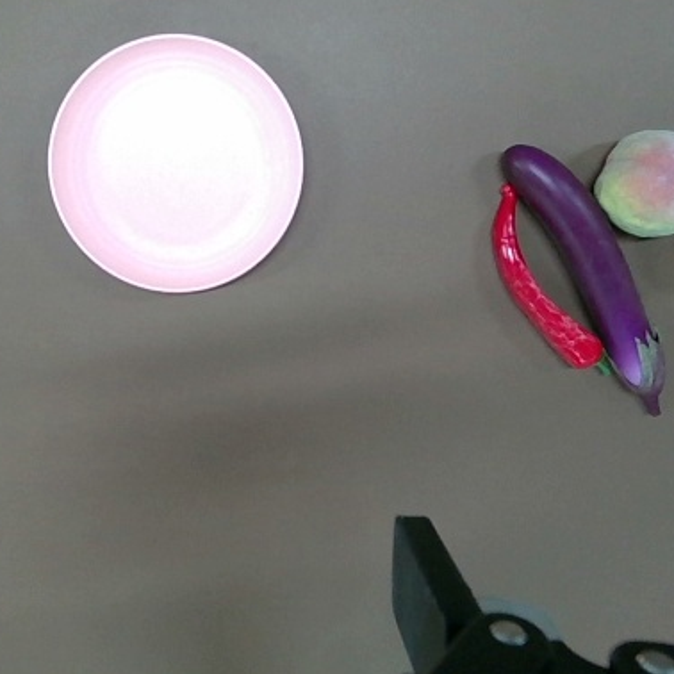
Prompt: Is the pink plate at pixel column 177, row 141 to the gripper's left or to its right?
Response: I'm going with left.

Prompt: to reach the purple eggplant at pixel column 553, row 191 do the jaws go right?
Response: Yes

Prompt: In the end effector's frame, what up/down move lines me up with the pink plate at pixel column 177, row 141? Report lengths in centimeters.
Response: The up/down offset of the pink plate at pixel column 177, row 141 from the tool axis, in the gripper frame, is 12.9cm up.

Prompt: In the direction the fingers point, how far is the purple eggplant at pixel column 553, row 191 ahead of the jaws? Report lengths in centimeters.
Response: 36.1cm in the pointing direction.

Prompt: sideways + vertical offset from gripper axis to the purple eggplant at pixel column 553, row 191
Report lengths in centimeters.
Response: It's 24.8cm to the right and 9.0cm up in the gripper's frame.

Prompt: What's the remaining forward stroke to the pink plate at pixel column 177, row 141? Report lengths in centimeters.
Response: The pink plate at pixel column 177, row 141 is 39.2cm ahead.

